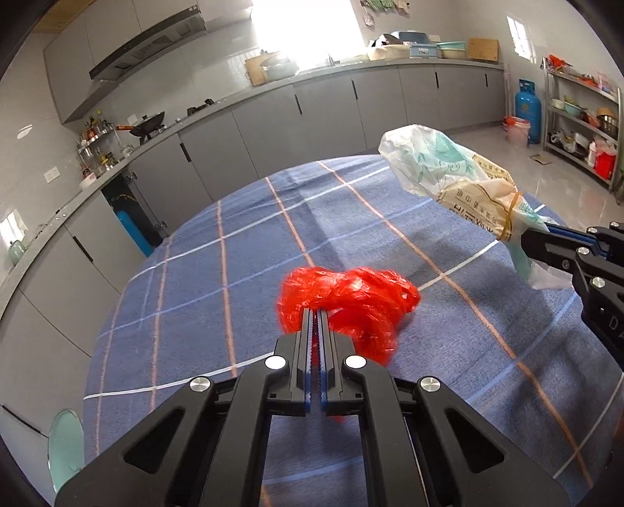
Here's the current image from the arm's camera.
Prompt: Give the 3D distance separating the point at 416,350 and the point at 341,132. I need it in cm.
Response: Looks like 174cm.

Prompt: What's the distance to the point at 458,139 from the camera position? I need it in cm.
Response: 173cm, roughly.

Prompt: Which one's nearer, the point at 151,148 or the point at 389,316?
Response: Closer: the point at 389,316

